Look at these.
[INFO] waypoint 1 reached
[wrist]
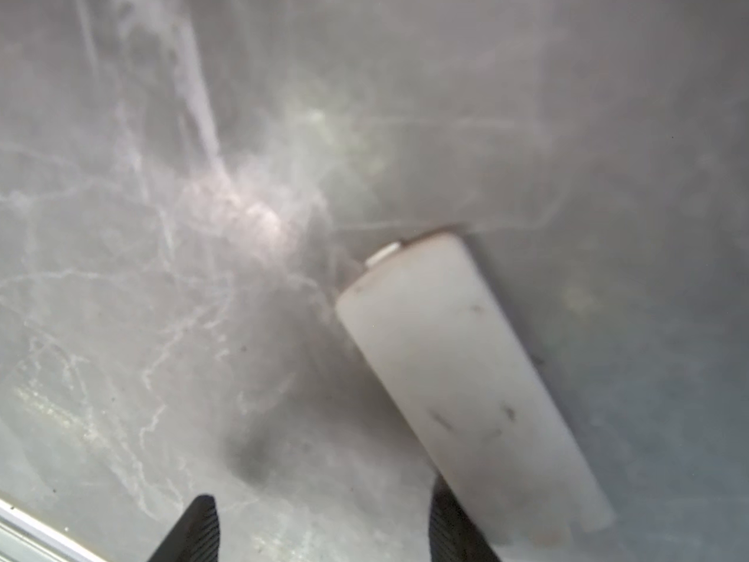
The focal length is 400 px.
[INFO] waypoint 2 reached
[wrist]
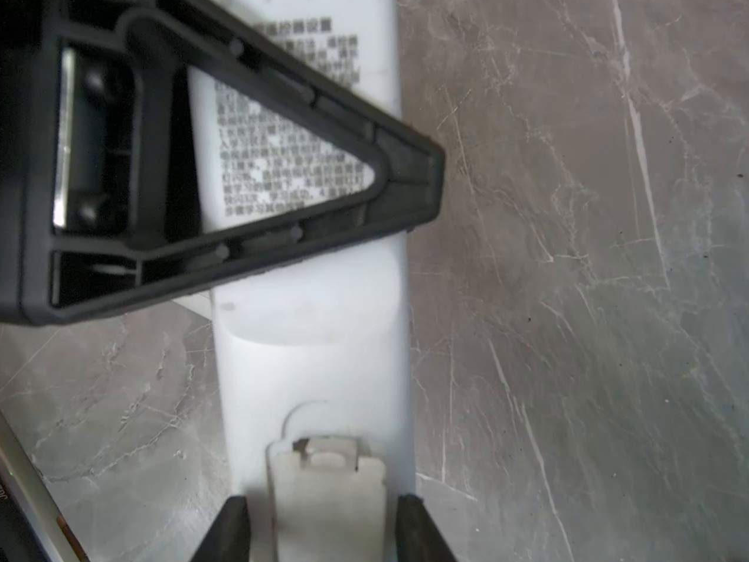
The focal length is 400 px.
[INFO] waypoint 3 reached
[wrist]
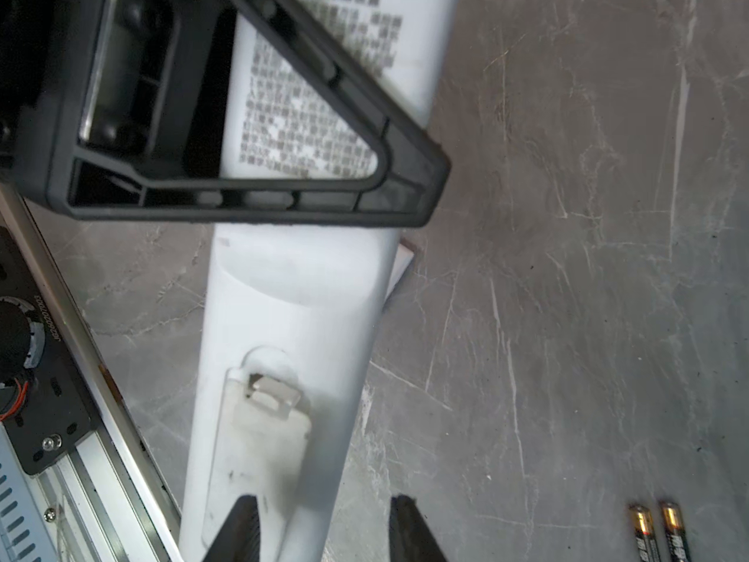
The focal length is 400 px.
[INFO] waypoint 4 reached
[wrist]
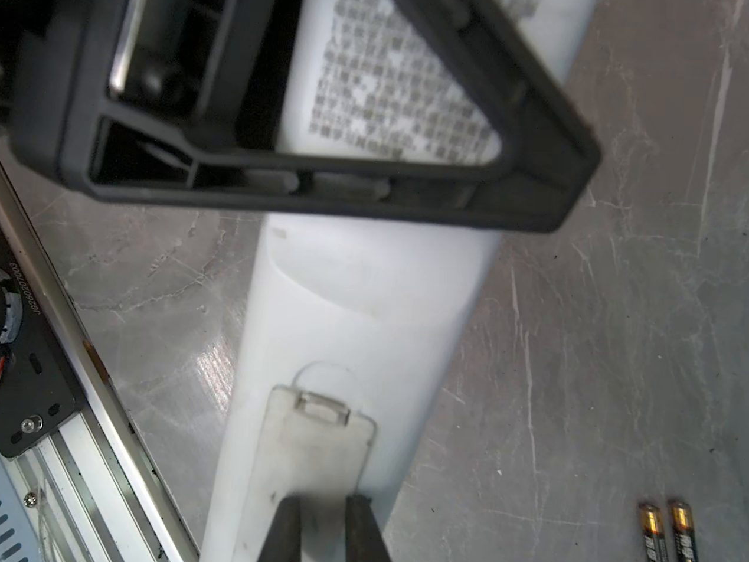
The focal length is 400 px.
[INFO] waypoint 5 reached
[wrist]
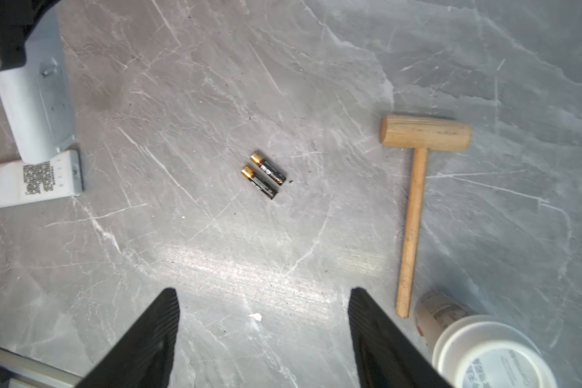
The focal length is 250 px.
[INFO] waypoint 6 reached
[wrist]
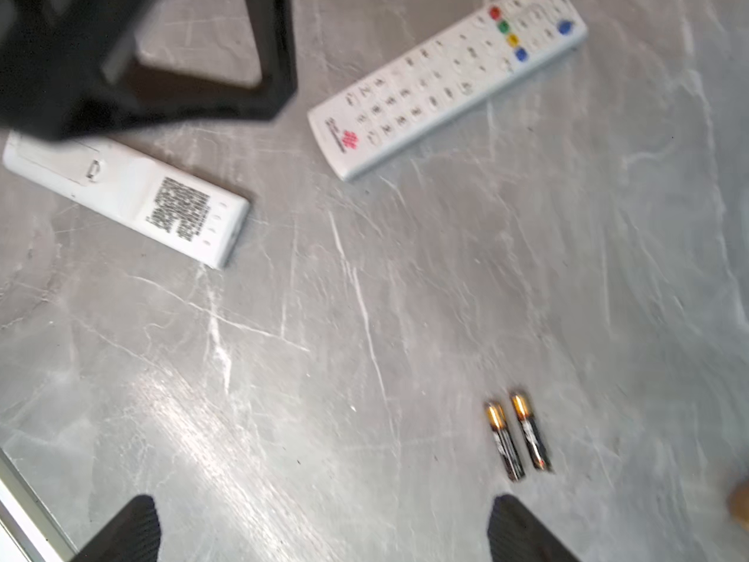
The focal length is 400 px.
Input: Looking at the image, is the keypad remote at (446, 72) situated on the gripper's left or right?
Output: Right, judging by the image.
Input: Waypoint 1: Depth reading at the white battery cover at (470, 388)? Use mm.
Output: The camera is 72 mm from the white battery cover at (470, 388).
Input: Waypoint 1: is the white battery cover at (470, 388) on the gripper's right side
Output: yes
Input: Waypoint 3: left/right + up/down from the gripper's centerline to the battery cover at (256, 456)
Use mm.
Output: Approximately 19 mm left and 2 mm up.
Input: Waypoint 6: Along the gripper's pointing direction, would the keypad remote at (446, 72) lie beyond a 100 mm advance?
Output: yes
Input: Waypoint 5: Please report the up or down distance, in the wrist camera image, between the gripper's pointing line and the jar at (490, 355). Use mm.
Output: 99 mm down relative to the gripper axis.
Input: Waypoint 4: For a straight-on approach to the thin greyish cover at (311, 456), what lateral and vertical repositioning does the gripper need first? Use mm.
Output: Move 4 mm left and 15 mm up.
